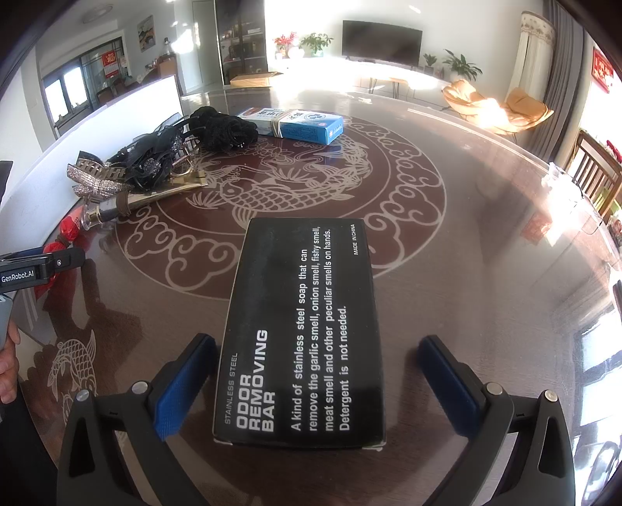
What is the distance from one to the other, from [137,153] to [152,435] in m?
0.219

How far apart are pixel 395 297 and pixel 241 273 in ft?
0.278

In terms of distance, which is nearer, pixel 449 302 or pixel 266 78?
pixel 449 302

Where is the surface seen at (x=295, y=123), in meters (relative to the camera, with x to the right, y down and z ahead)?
(-0.021, -0.155, 0.225)

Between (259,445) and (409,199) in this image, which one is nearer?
(259,445)

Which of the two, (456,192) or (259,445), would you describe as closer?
(259,445)

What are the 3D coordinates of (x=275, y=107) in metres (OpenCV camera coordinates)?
(-0.068, -0.276, 0.345)

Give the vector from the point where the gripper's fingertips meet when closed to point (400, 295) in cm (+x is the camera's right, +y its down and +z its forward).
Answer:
(4.8, -2.0, 0.2)

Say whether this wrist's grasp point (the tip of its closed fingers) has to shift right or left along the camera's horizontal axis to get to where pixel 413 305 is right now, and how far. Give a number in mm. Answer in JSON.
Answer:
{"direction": "right", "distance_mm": 55}

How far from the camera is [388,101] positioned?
38.4 centimetres

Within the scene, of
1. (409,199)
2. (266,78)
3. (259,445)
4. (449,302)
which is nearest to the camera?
(259,445)

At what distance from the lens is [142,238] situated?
0.161 m

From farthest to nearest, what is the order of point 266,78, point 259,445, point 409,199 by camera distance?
point 266,78 > point 409,199 > point 259,445

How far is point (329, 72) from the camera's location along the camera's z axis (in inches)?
81.91

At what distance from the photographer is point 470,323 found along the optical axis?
0.389ft

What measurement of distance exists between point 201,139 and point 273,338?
250 millimetres

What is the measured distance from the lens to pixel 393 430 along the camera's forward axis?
88mm

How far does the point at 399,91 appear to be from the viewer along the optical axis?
191.1 cm

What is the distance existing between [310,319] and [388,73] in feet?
9.036

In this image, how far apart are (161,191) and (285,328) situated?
0.592 feet

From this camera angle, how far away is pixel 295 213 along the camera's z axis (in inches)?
6.74

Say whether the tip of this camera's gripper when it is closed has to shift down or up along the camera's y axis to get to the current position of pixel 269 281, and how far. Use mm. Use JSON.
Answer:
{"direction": "up", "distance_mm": 30}

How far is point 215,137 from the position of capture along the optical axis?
0.206 meters

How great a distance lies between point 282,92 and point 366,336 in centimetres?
53.9

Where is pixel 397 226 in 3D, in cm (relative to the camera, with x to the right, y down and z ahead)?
(5.9, -2.9, 16.4)

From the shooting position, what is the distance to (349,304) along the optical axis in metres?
0.103

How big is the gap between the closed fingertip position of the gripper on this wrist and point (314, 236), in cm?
5.3
